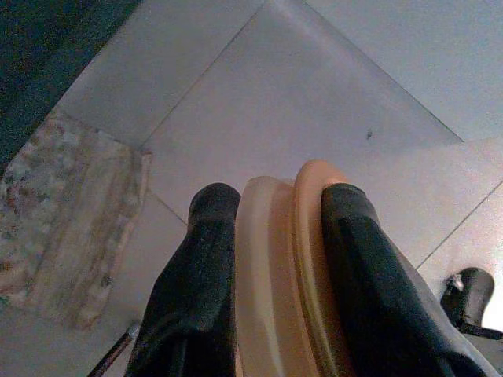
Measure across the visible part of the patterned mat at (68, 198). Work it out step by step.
Physical size ≈ 38.0 cm
Edge pixels: (29, 308), (94, 129)
Apparent size = √((94 − 29)² + (308 − 129)²) = 190 px
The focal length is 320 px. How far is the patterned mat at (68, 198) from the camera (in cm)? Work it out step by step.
Depth = focal length × physical size ÷ apparent size = 320 × 38.0 ÷ 190 = 64.0 cm
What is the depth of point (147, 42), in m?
0.633
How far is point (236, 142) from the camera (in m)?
0.634
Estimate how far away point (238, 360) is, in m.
0.065
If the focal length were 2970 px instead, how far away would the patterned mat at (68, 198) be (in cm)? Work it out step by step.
Depth = focal length × physical size ÷ apparent size = 2970 × 38.0 ÷ 190 = 594.0 cm
